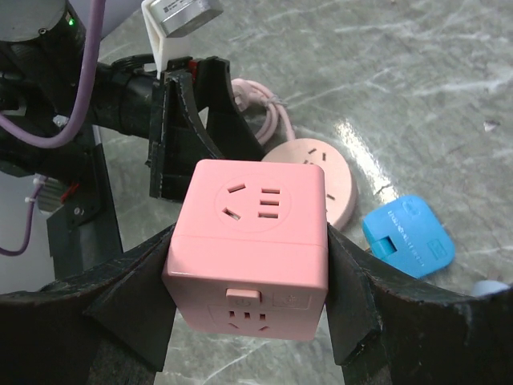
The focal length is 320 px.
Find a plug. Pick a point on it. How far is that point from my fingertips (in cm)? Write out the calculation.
Where the fingertips would meet: at (251, 229), depth ~ 14.9 cm
Plug: at (244, 273), depth ~ 10.6 cm
Forward = object depth - fingertip depth = 10.6 - 14.9 = -4.3 cm
Right of the fingertips ~ -0.1 cm
Down from the fingertips ~ 0.9 cm
Straight-line distance = sqrt(forward**2 + right**2 + down**2) = sqrt((-4.3)**2 + (-0.1)**2 + 0.9**2) = 4.4 cm
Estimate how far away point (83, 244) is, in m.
0.434
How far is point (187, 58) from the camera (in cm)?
25.9
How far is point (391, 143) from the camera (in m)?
0.303
